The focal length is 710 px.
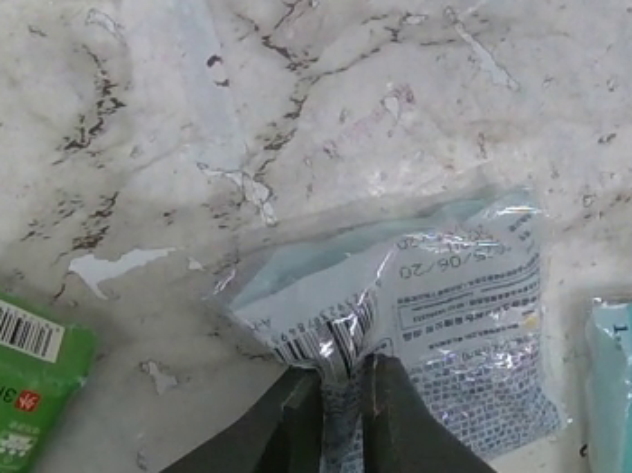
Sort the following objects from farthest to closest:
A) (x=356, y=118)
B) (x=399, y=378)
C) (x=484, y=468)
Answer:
(x=356, y=118)
(x=399, y=378)
(x=484, y=468)

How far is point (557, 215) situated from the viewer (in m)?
0.16

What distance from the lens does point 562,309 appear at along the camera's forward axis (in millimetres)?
170

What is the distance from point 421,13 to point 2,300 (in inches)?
3.76

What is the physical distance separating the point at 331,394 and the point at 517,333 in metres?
0.05

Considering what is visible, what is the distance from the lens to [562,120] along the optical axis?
15.8cm

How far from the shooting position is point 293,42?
5.47 inches

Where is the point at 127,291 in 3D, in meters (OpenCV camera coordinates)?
(-0.037, 0.011, 0.143)

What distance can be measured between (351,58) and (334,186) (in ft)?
0.08

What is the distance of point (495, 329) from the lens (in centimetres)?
15.8

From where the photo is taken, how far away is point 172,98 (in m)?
0.14

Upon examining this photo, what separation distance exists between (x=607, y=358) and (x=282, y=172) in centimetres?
9.1

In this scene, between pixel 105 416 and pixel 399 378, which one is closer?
pixel 399 378

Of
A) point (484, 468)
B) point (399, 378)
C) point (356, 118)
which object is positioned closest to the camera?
point (484, 468)

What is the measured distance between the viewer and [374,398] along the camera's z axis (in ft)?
0.38

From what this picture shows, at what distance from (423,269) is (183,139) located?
0.06m

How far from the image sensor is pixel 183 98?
0.14 m

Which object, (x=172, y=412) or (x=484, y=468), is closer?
(x=484, y=468)

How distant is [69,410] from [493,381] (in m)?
0.09

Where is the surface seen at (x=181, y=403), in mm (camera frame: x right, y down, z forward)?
(-28, 36, 151)

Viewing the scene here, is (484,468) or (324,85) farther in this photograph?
(324,85)

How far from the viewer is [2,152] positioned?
5.16 inches

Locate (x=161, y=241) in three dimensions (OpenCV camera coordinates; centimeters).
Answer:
(-3.0, 0.1, 14.2)
